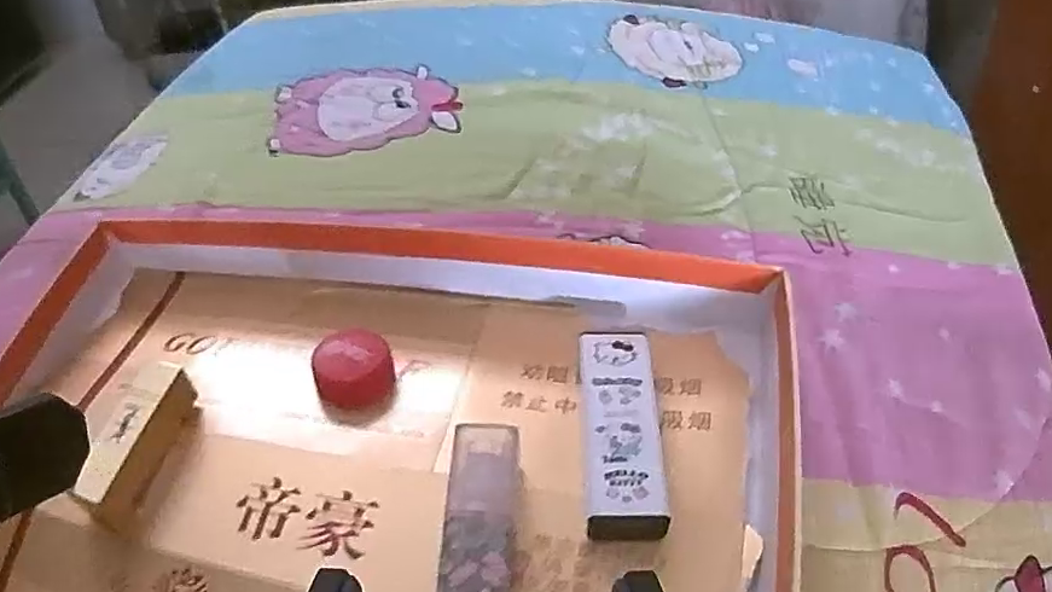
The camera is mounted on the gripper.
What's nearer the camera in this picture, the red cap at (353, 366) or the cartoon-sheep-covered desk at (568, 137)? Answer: the red cap
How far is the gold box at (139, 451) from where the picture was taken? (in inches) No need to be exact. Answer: 9in
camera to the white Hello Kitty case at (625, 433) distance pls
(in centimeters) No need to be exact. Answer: 24cm
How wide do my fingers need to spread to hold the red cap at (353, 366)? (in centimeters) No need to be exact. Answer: 3cm
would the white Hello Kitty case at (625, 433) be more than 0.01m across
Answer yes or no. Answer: yes
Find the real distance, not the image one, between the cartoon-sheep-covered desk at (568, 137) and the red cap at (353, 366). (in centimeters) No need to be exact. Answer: 19cm
